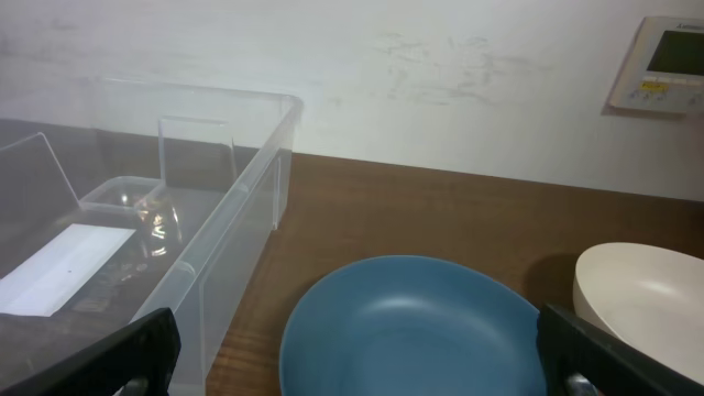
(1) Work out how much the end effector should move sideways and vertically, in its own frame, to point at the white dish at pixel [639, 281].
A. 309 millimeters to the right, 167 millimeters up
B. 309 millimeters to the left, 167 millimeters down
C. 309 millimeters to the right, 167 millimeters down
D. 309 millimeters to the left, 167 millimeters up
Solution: C
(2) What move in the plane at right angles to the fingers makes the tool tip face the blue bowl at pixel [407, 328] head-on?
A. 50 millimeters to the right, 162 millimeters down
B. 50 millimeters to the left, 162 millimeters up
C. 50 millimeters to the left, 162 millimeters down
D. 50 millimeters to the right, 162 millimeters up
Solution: A
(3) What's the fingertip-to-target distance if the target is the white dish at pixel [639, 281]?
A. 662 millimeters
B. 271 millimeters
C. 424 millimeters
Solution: C
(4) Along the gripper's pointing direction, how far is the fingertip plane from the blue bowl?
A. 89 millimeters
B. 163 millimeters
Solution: B
